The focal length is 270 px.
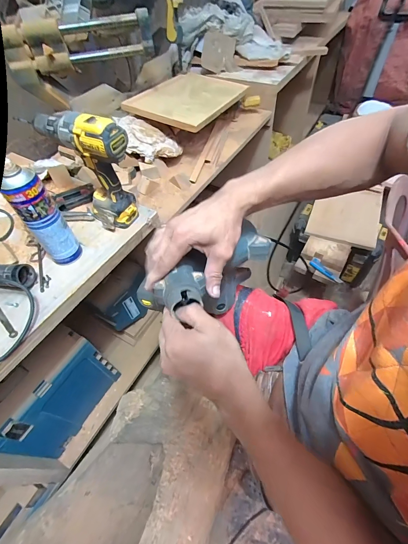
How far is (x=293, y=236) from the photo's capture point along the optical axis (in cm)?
143.4

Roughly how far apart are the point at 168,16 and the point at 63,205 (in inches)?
33.24

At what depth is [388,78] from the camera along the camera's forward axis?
1.707 m

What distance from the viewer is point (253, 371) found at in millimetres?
497

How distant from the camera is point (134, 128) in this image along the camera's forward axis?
893mm

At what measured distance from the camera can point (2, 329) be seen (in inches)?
19.93

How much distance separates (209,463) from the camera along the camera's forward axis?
0.814m

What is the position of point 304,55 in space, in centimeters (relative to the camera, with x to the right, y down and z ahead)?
(47.9, -102.9, 128.0)

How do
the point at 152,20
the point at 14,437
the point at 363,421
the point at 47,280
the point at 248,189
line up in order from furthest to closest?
the point at 152,20
the point at 14,437
the point at 47,280
the point at 248,189
the point at 363,421

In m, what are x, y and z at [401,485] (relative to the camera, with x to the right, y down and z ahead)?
(0.169, 0.183, 0.232)

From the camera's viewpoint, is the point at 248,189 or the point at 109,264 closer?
the point at 248,189

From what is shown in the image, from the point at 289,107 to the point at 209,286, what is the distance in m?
1.803

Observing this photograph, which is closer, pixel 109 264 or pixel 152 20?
pixel 109 264

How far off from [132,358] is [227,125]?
1010mm

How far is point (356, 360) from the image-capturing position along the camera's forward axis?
294 mm

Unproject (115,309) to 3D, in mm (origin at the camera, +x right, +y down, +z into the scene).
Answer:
(-299, 127, 911)

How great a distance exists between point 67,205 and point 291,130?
1774mm

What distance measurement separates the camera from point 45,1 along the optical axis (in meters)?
0.769

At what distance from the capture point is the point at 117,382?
3.107ft

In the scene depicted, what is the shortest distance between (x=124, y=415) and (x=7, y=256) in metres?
0.492

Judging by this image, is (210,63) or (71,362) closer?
(71,362)

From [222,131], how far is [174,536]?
4.343 ft

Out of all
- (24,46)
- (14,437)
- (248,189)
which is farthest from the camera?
(24,46)
